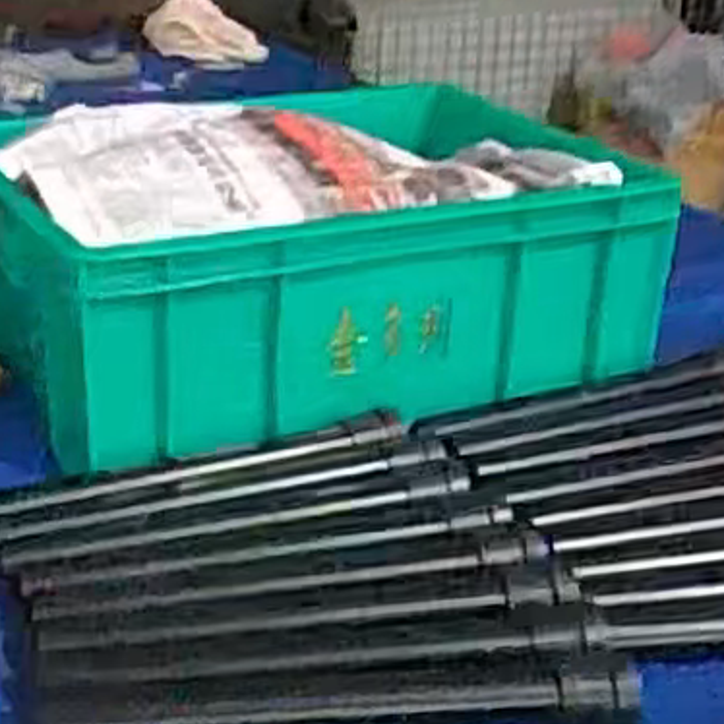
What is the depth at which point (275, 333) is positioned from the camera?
740 millimetres

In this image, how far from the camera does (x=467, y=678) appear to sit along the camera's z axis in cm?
56.5

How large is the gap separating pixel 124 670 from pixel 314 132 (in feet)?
1.393

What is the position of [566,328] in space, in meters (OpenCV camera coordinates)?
(0.126, -0.021, 0.838)

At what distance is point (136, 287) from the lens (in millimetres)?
687

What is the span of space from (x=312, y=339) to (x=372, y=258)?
5.7 centimetres

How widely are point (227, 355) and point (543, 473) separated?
18.5 cm

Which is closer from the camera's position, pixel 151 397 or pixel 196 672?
pixel 196 672

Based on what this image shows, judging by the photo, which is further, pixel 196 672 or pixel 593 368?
pixel 593 368

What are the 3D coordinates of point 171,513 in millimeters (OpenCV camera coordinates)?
(-98, 78, 673)

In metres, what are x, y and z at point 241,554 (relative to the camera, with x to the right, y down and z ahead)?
(-0.059, 0.094, 0.641)

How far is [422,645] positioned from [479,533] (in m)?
0.098

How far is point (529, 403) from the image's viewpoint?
798mm

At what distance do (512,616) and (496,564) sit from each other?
44mm

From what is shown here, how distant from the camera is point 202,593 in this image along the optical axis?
610 millimetres

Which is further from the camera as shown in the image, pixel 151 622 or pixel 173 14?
pixel 173 14

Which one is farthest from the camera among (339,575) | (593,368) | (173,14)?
(173,14)

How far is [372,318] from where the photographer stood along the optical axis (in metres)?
0.769

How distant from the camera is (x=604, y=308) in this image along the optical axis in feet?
2.768

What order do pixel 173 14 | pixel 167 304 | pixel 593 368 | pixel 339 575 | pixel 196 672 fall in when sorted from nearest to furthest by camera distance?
1. pixel 196 672
2. pixel 339 575
3. pixel 167 304
4. pixel 593 368
5. pixel 173 14

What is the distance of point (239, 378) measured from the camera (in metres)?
0.747

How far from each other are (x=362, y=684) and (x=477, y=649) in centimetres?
5.6

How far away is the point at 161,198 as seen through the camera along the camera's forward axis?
2.374 feet
